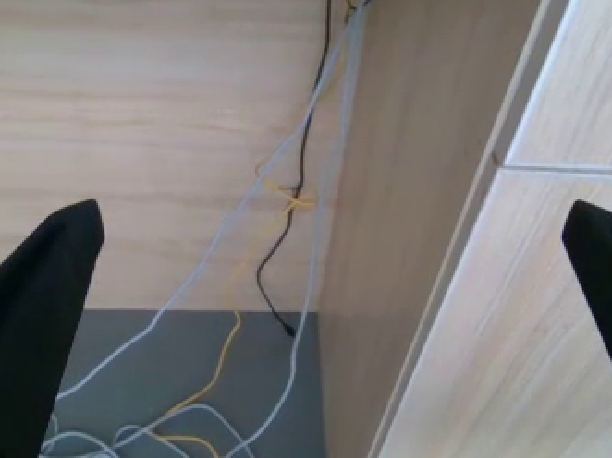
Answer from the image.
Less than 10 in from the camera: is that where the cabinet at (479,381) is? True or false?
False.
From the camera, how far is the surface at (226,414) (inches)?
44.6 in.
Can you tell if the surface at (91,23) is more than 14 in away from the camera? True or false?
True.
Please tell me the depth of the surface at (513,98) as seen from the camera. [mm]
382 mm.
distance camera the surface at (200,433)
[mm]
1109 mm.
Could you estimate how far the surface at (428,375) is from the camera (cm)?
58.0 cm.
